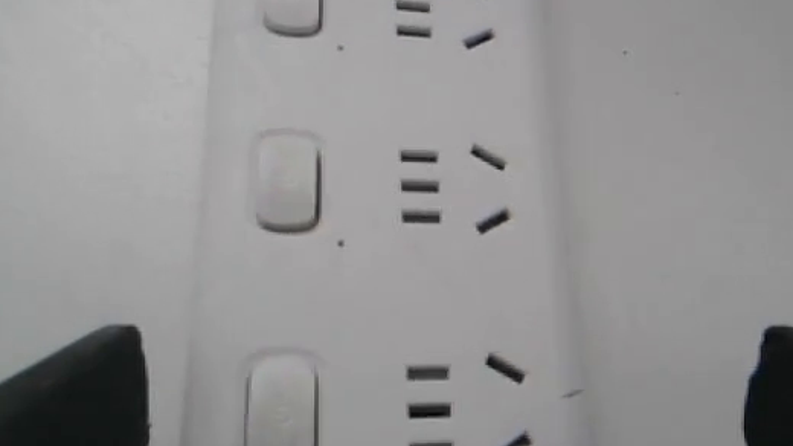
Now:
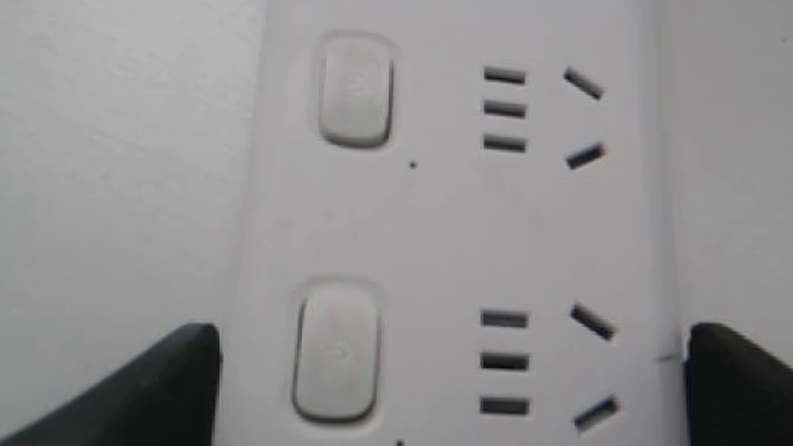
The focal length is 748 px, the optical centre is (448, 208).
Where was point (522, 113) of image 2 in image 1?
[435, 188]
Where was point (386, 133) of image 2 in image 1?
[316, 217]
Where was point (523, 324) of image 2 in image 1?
[445, 376]
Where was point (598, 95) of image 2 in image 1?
[502, 166]
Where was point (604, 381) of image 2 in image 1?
[518, 419]
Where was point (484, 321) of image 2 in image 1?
[409, 376]
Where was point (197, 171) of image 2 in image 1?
[156, 259]
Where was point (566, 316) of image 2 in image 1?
[482, 365]
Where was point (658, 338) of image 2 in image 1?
[564, 377]
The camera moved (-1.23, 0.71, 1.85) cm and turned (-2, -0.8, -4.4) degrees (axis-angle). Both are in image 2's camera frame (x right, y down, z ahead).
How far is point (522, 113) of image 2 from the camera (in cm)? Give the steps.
Match in image 1: (435, 188)
Lens distortion: small
Without the rotation = (435, 188) rotated by (2, 0.8, 4.4) degrees = (448, 161)
Disparity in x = 448 - 522 = -74 px
Pixels from centre = 448 - 448 = 0 px
Depth = (focal length * move right - pixels from centre * move ahead) / disparity = (748 * (-1.23) - 0 * 1.85) / (-74) = (-920.04 - 0) / (-74) = -920.04 / (-74) = 12.4 cm
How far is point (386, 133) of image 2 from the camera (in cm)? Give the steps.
Match in image 1: (316, 217)
Lens distortion: small
Without the rotation = (316, 217) rotated by (2, 0.8, 4.4) degrees = (327, 181)
Disparity in x = 327 - 386 = -59 px
Pixels from centre = 327 - 448 = -121 px
Depth = (focal length * move right - pixels from centre * move ahead) / disparity = (748 * (-1.23) - (-121) * 1.85) / (-59) = (-920.04 - (-223.85)) / (-59) = -696.19 / (-59) = 11.8 cm
